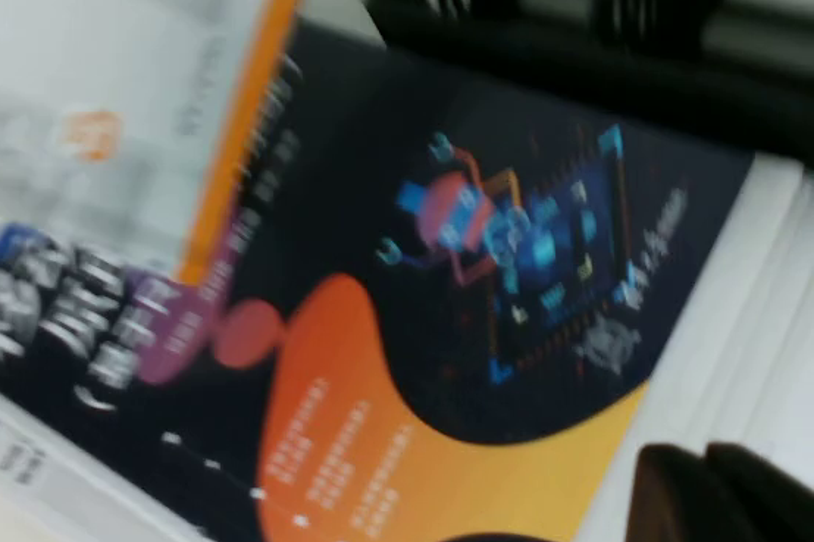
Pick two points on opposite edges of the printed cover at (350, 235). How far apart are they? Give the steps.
Physical size ≈ 16.9 cm
Endpoints: (207, 531), (433, 65)
Size in pixels = √((433 - 207)² + (531 - 65)²) = 518 px
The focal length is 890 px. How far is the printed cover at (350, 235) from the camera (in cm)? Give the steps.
Depth = focal length · physical size / size in pixels = 890 · 16.9 / 518 = 29.0 cm
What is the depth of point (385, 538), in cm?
25.8
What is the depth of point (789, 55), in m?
0.349
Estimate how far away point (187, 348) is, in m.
0.302
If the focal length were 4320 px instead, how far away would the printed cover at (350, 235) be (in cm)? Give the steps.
Depth = focal length · physical size / size in pixels = 4320 · 16.9 / 518 = 140.9 cm
